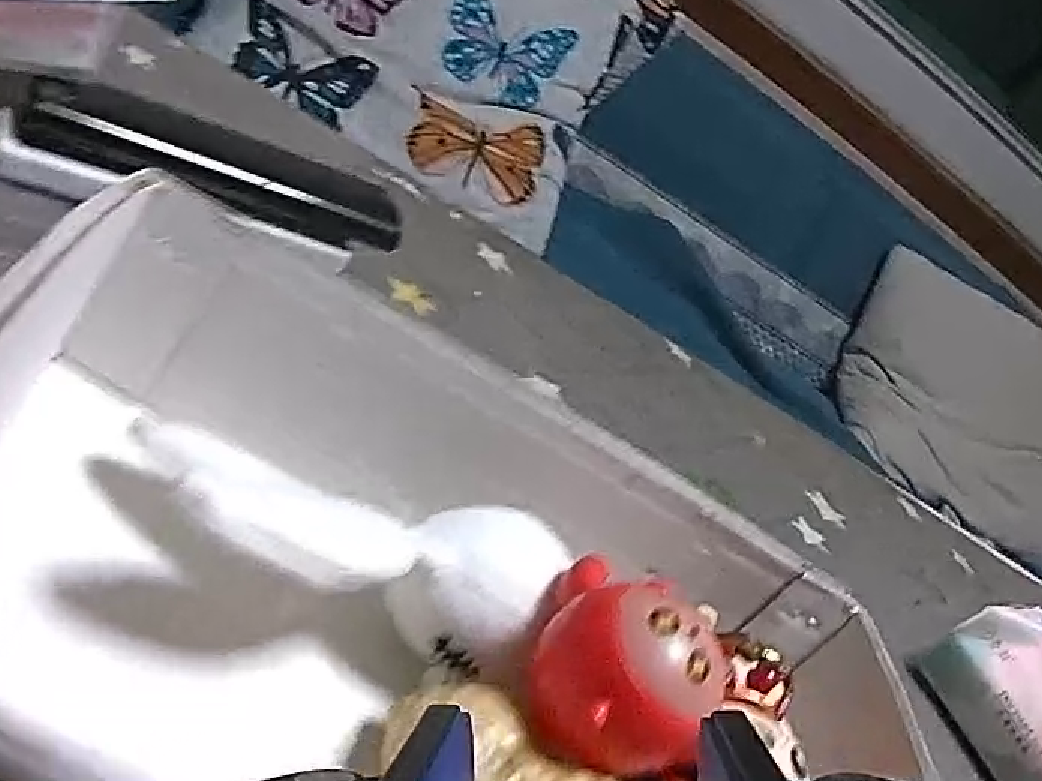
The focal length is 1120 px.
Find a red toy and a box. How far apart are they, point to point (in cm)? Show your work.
Red toy: pixel (627, 666), depth ≈ 26.2 cm
Box: pixel (2, 571), depth ≈ 24.1 cm
Gap in the image plane ≈ 15.2 cm
Depth gap = 26.2 - 24.1 = 2.1 cm
Total distance = √(gap in the image plane² + depth gap²) = √(15.2² + 2.1²) = 15.3 cm
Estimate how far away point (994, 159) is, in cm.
264.3
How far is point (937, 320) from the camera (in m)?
2.055
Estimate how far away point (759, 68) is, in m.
2.237
